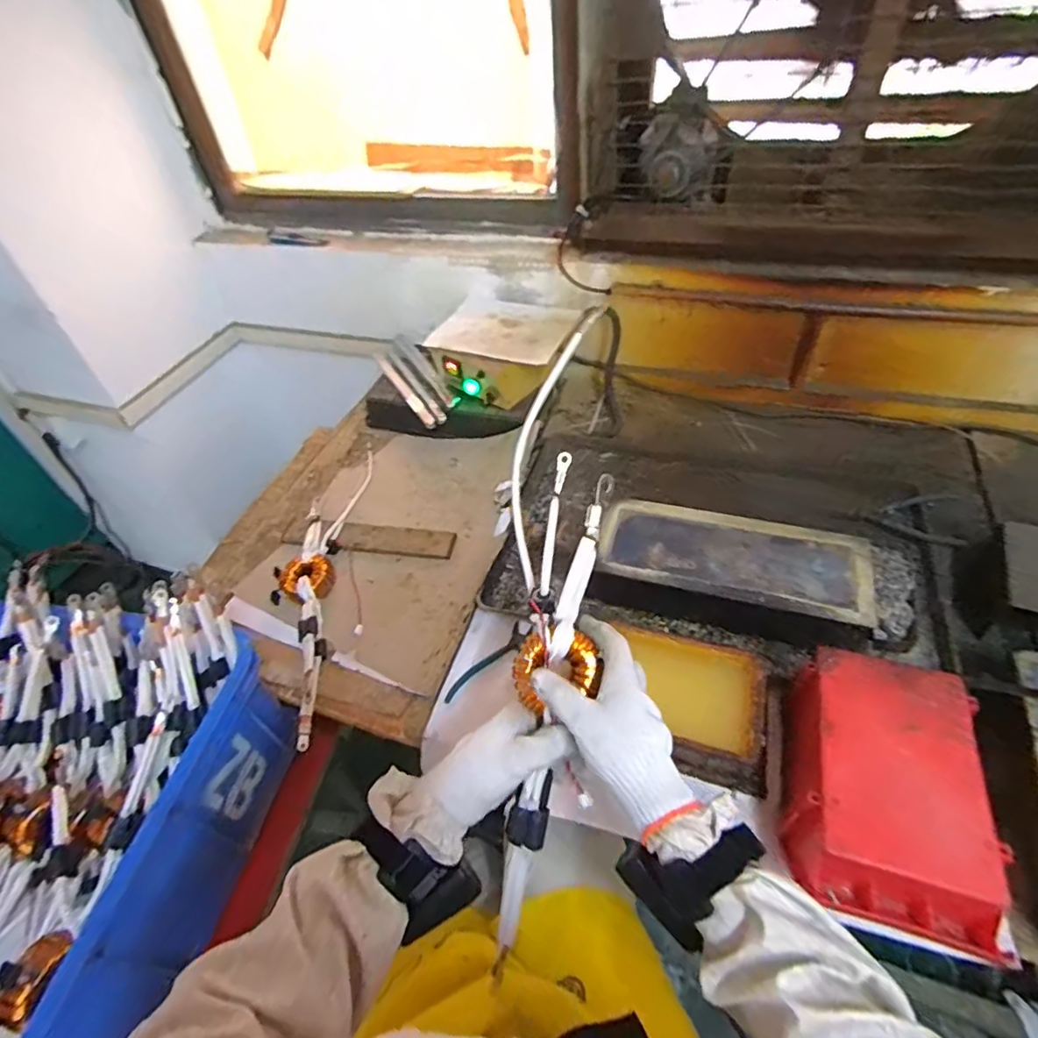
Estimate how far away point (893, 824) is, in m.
0.490
